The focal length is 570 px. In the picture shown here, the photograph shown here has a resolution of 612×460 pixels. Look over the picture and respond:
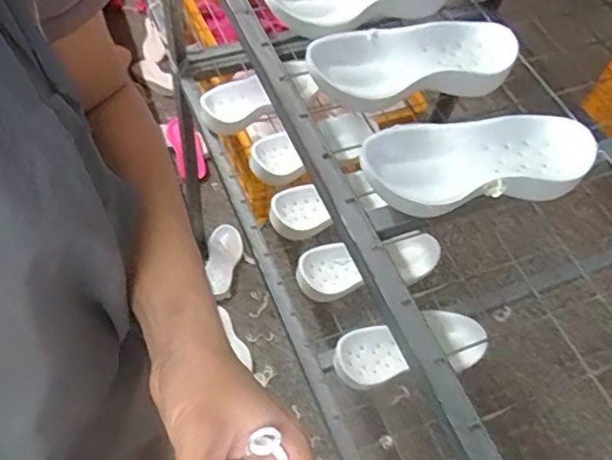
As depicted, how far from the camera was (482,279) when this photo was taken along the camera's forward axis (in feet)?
3.745

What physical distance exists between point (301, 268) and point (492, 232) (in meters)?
0.384

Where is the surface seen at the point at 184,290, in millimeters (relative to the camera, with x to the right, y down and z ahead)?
(-69, 34, 316)

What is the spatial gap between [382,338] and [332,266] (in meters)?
0.161

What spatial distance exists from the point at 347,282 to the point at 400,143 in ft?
1.394

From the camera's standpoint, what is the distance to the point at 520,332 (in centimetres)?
113.2

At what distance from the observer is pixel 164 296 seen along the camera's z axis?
320 millimetres

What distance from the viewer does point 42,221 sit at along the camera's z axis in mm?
211

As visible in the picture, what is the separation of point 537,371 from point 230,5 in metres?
0.888

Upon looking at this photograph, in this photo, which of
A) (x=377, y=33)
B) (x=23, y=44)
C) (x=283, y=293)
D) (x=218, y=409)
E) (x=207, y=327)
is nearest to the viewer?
(x=23, y=44)

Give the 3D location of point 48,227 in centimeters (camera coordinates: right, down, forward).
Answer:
(-9.9, -0.1, 21.4)

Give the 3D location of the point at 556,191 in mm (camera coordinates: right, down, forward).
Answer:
(257, -38, 602)

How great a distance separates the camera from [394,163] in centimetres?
62.2

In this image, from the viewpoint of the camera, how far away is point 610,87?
0.872 m

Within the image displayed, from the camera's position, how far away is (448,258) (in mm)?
1204

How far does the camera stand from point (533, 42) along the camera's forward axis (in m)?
0.898

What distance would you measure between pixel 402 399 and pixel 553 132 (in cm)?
50.8

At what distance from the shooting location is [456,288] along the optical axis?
116.7 cm

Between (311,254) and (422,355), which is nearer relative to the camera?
(422,355)

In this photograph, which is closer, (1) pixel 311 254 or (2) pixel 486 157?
(2) pixel 486 157

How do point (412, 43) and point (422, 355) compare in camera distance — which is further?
point (412, 43)

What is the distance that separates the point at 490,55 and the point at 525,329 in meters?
0.607

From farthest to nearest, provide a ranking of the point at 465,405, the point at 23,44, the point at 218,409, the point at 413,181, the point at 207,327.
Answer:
the point at 413,181
the point at 465,405
the point at 207,327
the point at 218,409
the point at 23,44
